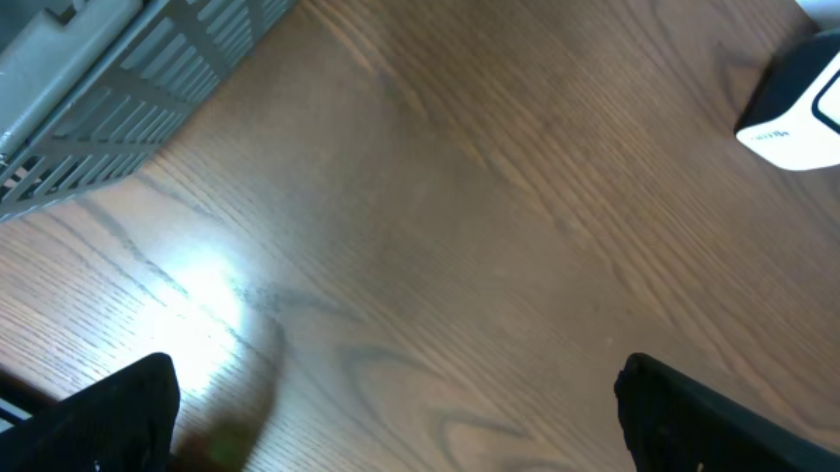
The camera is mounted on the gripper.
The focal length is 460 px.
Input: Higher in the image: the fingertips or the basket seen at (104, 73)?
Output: the basket seen at (104, 73)
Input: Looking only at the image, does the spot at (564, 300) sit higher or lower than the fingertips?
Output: higher
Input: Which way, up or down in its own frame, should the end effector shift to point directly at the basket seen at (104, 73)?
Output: up
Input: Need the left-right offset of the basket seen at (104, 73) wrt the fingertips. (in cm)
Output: left 10.2cm
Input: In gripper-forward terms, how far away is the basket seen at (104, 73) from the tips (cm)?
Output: 9.6cm
